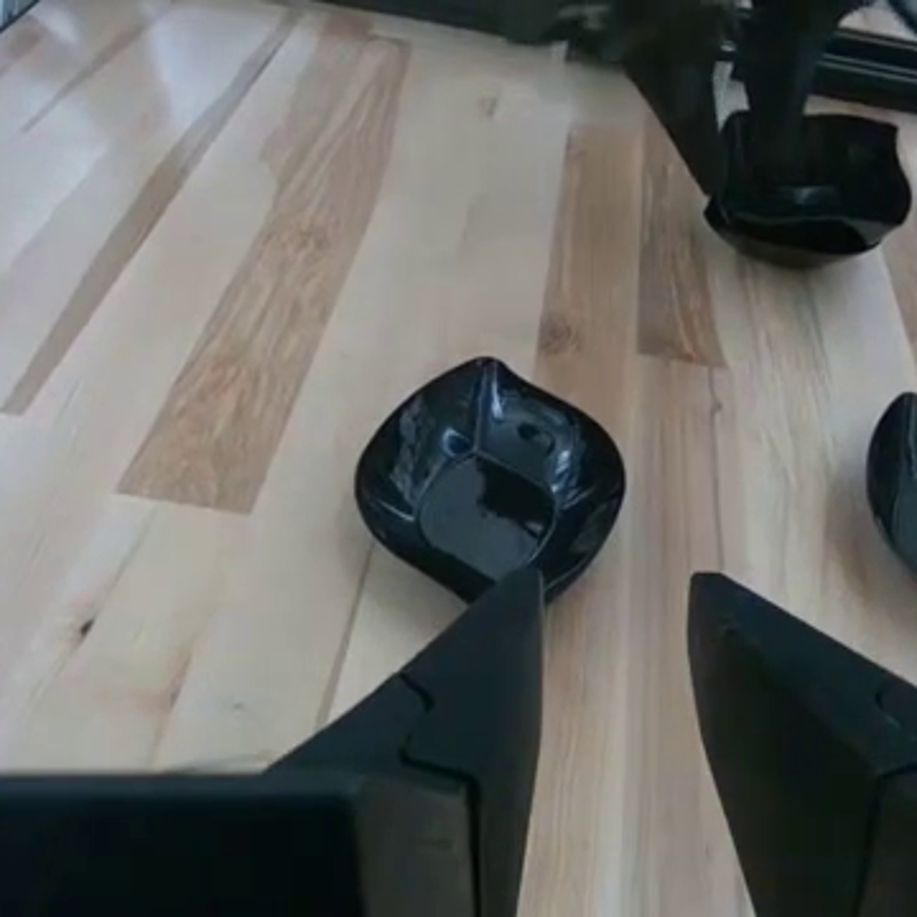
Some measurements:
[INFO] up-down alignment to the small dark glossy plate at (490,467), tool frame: down by 5 cm
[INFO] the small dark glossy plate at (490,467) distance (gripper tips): 18 cm
